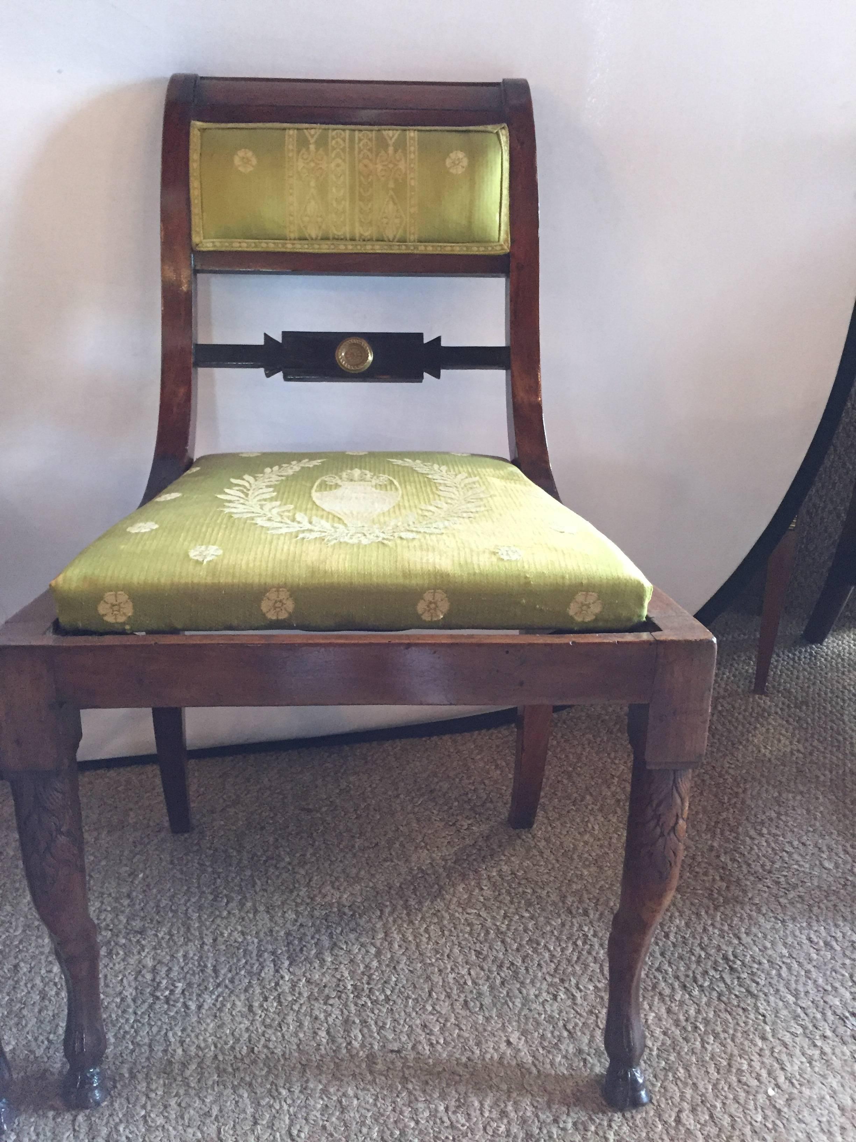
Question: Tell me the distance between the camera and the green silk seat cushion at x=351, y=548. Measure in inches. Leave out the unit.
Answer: 33.9

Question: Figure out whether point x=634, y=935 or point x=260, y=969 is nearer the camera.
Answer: point x=634, y=935

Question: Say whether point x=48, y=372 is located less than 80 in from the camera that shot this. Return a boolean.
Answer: true

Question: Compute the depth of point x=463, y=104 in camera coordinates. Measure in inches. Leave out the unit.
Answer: 44.7

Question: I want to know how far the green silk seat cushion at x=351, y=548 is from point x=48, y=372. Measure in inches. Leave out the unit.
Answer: 21.2

